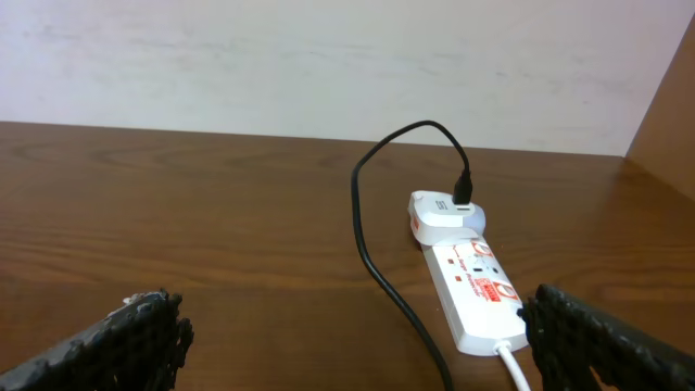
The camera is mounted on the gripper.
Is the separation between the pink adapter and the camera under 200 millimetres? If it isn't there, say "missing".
missing
